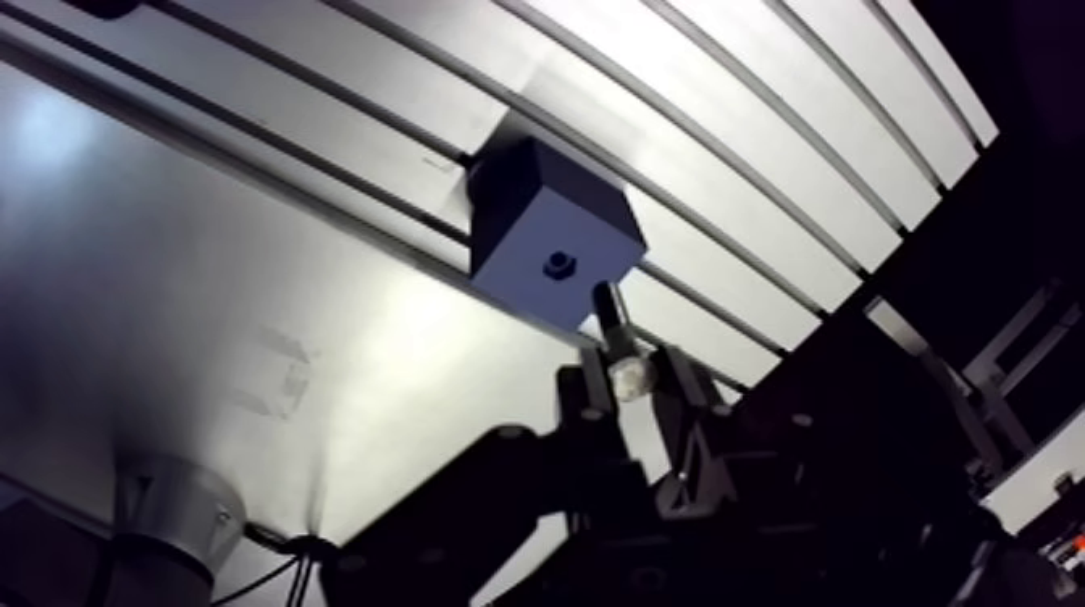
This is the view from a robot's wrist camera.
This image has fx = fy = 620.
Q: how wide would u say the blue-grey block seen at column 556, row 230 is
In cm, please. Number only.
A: 11.0
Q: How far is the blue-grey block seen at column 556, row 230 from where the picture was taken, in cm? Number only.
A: 33.7
